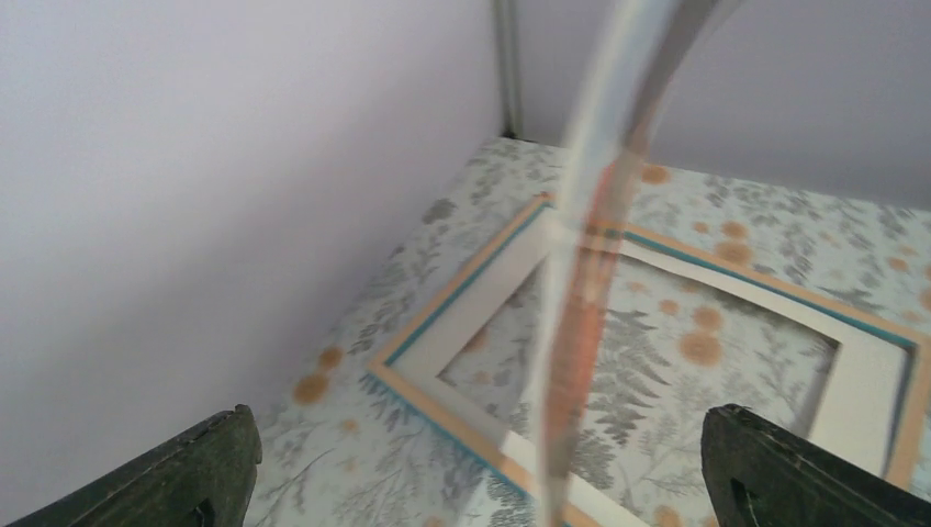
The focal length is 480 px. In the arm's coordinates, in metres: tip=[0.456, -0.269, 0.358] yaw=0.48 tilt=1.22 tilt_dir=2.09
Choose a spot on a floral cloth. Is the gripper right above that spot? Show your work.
Floral cloth: at (360, 467)
Spot straight below the gripper: below the image
Gap right in the image ≈ -0.153 m
Gap up in the image ≈ 0.136 m
Image right, in the arm's axes = (cos(yaw), sin(yaw)) = (cos(0.48), sin(0.48)) = (0.887, 0.462)
Image up, in the arm's axes = (-sin(yaw), cos(yaw)) = (-0.462, 0.887)
Move = gap right * image right + gap up * image up = -0.153 * (0.887, 0.462) + 0.136 * (-0.462, 0.887) = (-0.199, 0.050) m
Target = tip + move = (0.456, -0.269) + (-0.199, 0.050) = (0.257, -0.219) m
Length of the move = sqrt((-0.199)^2 + 0.050^2) = 0.205 m
Lined up (within 0.02 m)? 0.205 >= 0.02, so no
